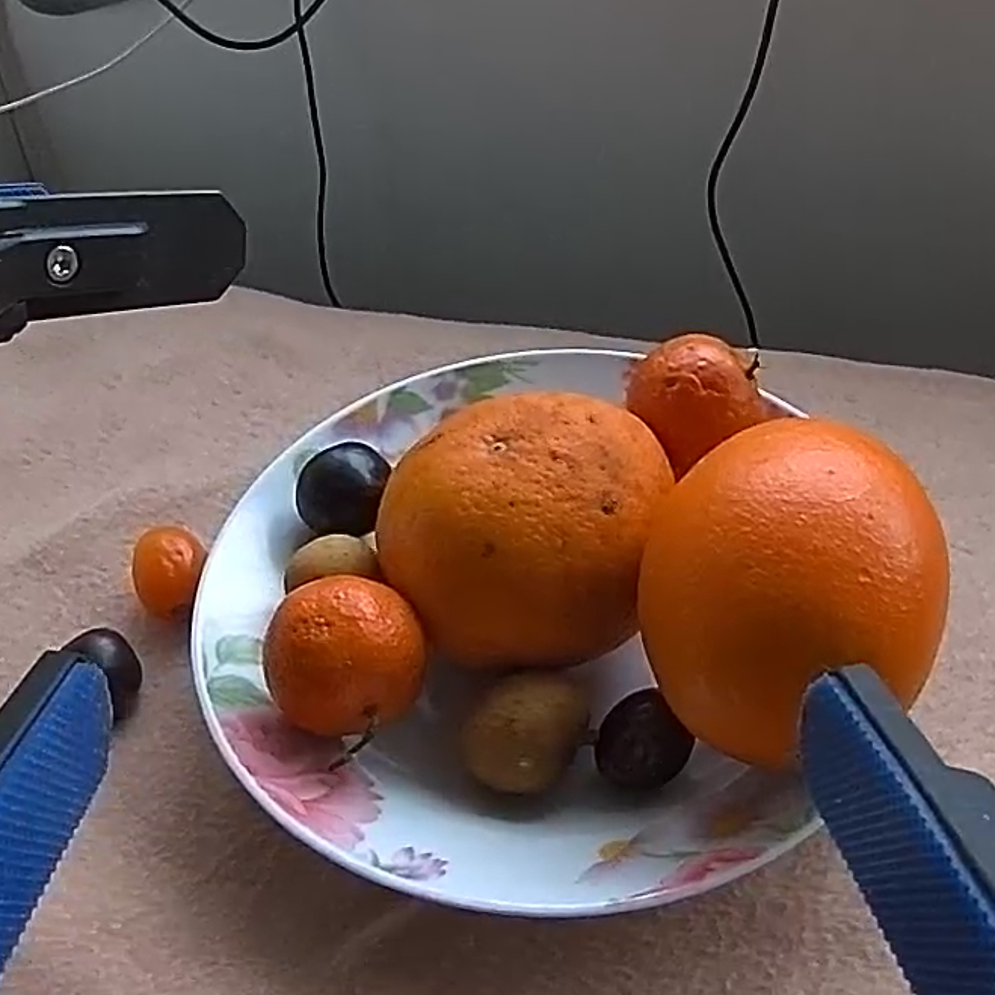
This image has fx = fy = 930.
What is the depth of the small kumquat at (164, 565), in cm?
26.8
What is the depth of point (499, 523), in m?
0.199
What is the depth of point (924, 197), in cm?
39.8
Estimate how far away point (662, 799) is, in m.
0.186
